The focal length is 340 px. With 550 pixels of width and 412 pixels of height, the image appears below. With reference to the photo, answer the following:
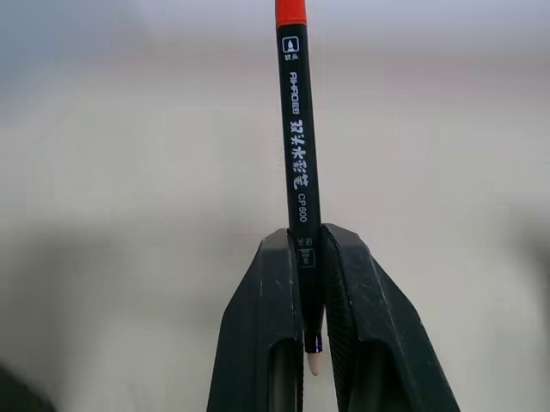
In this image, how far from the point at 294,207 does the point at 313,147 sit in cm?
1.8

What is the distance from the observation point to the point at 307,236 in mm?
92

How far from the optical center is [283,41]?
94 mm

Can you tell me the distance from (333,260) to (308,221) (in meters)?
0.017

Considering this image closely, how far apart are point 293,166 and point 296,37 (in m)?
0.036

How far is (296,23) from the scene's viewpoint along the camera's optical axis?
3.67 inches

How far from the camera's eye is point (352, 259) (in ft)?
0.243

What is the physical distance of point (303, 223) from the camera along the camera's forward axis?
0.092m

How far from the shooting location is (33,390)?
156 mm

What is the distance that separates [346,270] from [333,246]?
1.1 cm

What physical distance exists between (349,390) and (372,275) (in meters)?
0.023

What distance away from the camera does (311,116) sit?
9.5 cm

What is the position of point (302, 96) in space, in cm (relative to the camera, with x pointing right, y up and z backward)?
(0.7, 3.0, -9.4)

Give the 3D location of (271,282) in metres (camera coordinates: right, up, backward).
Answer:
(-0.001, -0.016, -0.069)

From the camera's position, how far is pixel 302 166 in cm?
9.3

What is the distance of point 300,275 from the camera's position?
0.295 ft

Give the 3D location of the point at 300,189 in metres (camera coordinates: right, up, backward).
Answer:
(0.007, 0.005, -0.093)
